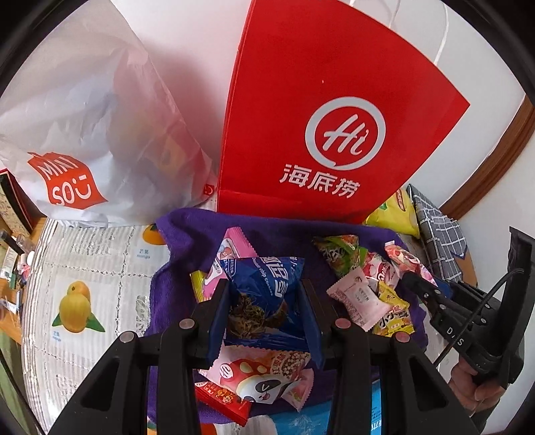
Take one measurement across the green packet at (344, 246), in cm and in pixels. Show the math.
True span ≈ 5.1 cm
Opposite edges: (325, 260), (358, 237)
Span in the image = sqrt((358 - 325)^2 + (260 - 237)^2) = 40 px
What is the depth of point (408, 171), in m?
0.197
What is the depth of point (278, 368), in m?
0.114
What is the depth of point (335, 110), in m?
0.147
